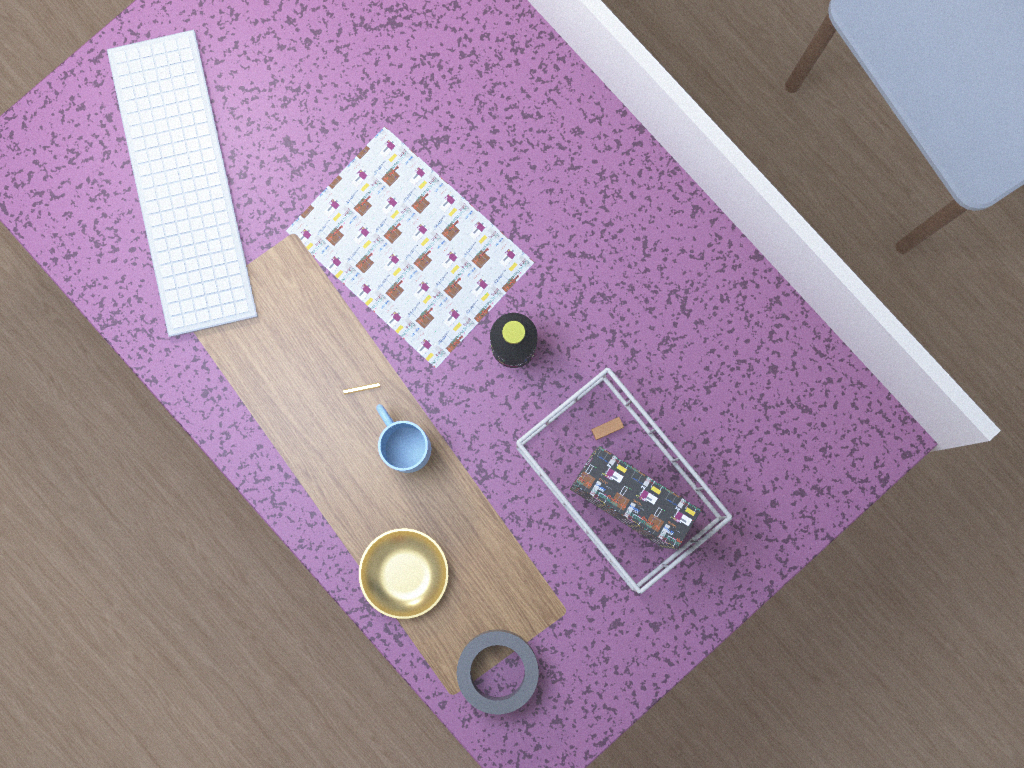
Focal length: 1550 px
- Camera distance of the keyboard @ [182, 183]? Give it in m. Round it. Tell me briefly.
- Maybe 2.2 meters.
- Camera distance of the box @ [635, 499]? Give it in m. Round it. Tell me briefly.
- Maybe 2.0 meters.
- Camera distance of the surface at [42, 61]? Give it in m. Round it. Tell me briefly.
- Maybe 3.0 meters.
- Camera distance of the surface at [183, 124]? Give it in m. Round it. Tell me briefly.
- Maybe 2.3 meters.
- Camera distance of the surface at [930, 425]? Give it in m. Round it. Tell me briefly.
- Maybe 2.2 meters.
- Camera distance of the surface at [322, 259]? Give it in m. Round it. Tell me briefly.
- Maybe 2.3 meters.
